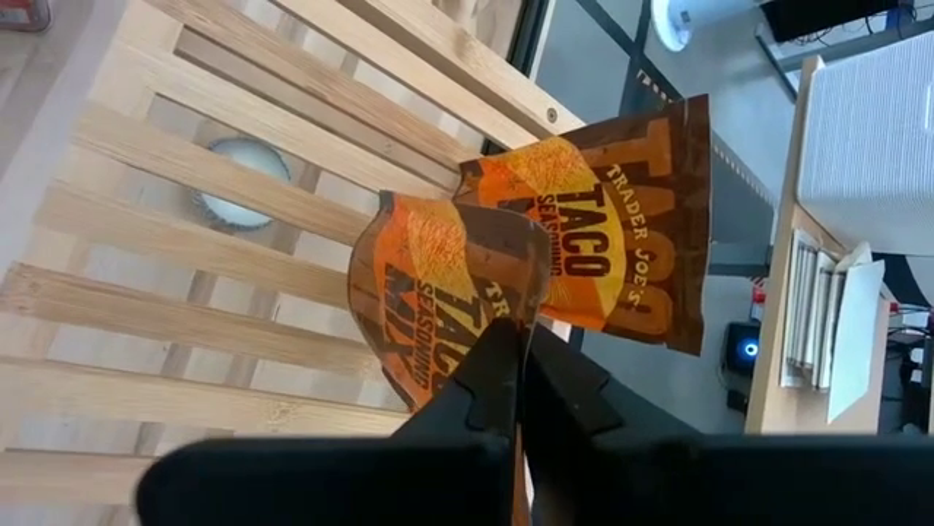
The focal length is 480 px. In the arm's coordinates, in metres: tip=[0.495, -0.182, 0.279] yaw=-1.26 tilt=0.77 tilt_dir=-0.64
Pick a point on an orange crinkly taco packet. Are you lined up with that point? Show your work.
Orange crinkly taco packet: pixel (438, 292)
Spot straight below the gripper: (429, 332)
Offset right in the image ≈ 0.001 m
Offset up in the image ≈ 0.011 m
Image right, in the arm's axes = (cos(yaw), sin(yaw)) = (cos(-1.26), sin(-1.26)) = (0.306, -0.952)
Image up, in the arm's axes = (-sin(yaw), cos(yaw)) = (0.952, 0.306)
Move = offset right × image right + offset up × image up = 0.001 × (0.306, -0.952) + 0.011 × (0.952, 0.306) = (0.011, 0.002) m
New position = tip + move = (0.495, -0.182) + (0.011, 0.002) = (0.506, -0.180) m
Distance to move = √(0.011² + 0.002²) = 0.011 m
Lined up (within 0.02 m)? 0.011 < 0.02, so yes
